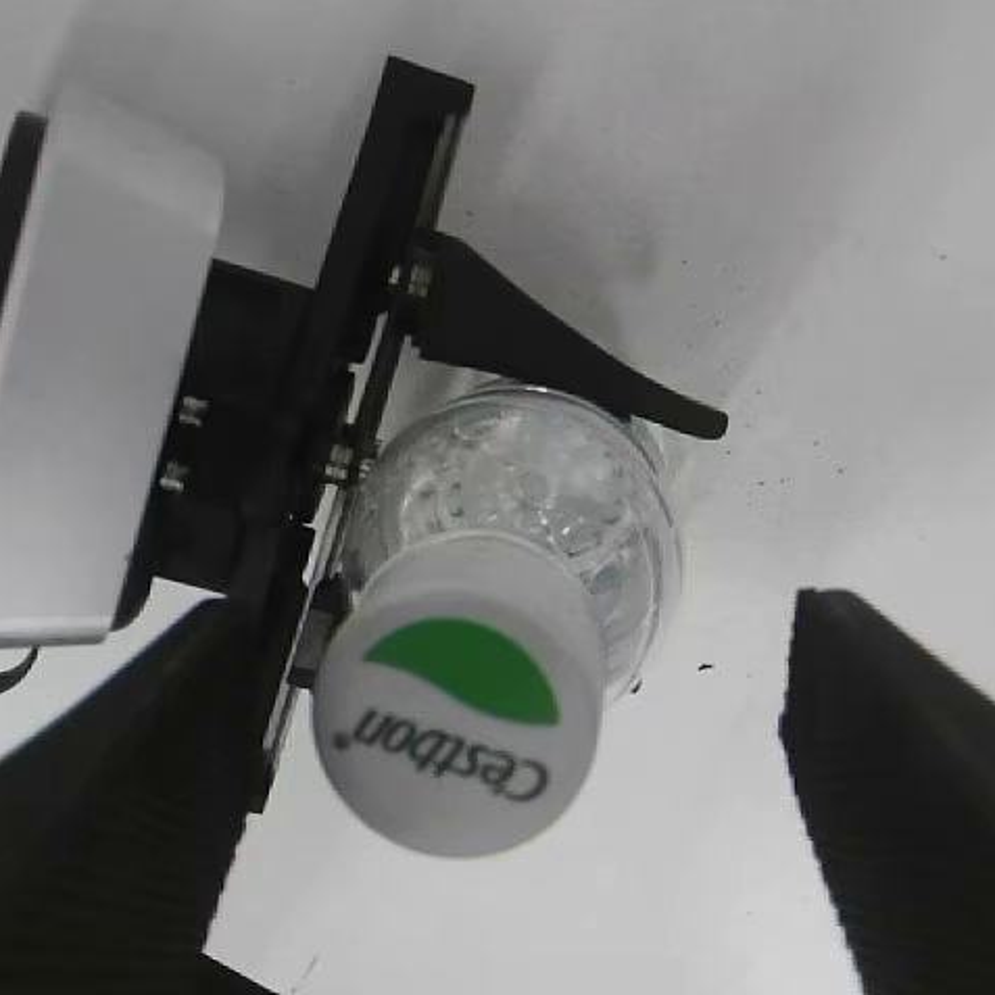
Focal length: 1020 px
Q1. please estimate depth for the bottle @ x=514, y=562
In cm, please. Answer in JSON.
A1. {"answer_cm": 11.6}

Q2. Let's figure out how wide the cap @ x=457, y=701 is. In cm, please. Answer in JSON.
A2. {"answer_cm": 3.0}

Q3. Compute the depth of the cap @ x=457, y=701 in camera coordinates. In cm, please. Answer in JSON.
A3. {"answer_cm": 10.8}

